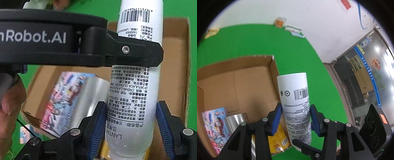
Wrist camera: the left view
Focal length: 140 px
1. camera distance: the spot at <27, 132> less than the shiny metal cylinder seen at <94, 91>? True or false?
False
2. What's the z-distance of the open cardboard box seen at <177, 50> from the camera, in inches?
10.1 inches
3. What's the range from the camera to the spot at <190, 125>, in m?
0.188 metres
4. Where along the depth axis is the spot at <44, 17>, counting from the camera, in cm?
5.4 centimetres
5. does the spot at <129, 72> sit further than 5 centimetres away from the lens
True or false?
True
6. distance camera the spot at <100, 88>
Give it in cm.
25.4 centimetres
